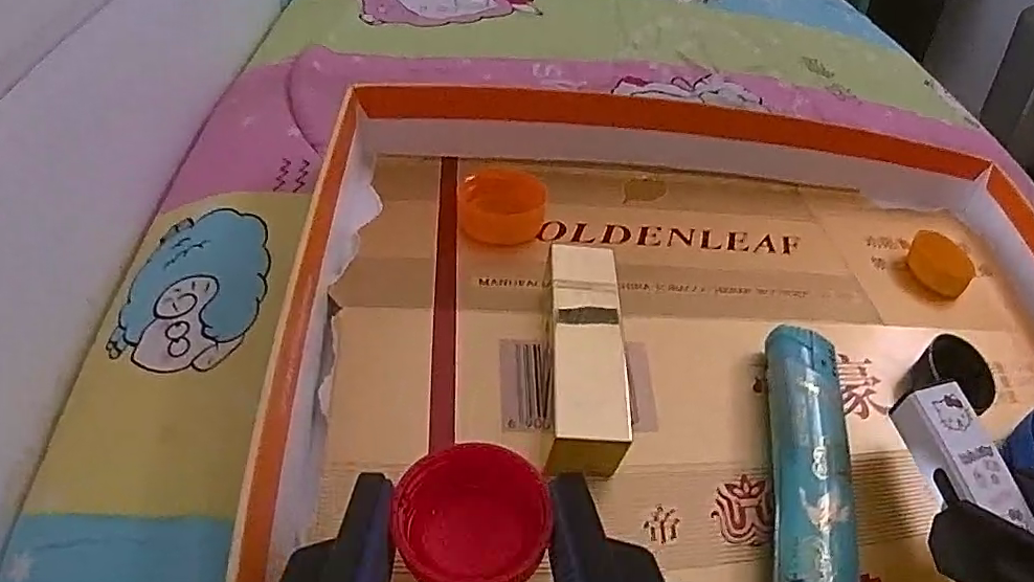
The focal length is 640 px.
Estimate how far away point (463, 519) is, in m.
0.120
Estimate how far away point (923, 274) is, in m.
0.207
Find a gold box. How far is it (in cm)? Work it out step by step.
Pixel: (587, 371)
Opposite edges: (551, 360), (627, 361)
Size in pixels = sqrt((627 - 551)^2 + (361 - 360)^2) = 76 px
True size: about 1.9 cm
Depth = focal length * true size / size in pixels = 640 * 1.9 / 76 = 16.0 cm
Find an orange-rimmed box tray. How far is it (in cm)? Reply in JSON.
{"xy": [650, 98], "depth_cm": 22.6}
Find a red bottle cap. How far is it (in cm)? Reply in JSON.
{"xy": [472, 522], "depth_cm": 11.9}
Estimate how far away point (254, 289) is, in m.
0.197
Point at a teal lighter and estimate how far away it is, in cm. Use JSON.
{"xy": [807, 475], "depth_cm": 14.0}
